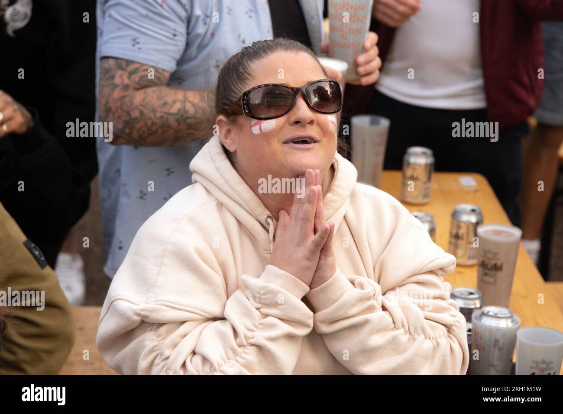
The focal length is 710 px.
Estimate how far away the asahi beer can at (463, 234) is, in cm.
241.8
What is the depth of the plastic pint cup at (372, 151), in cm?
295.7
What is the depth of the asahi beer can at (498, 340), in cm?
174.4
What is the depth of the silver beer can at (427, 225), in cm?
235.9
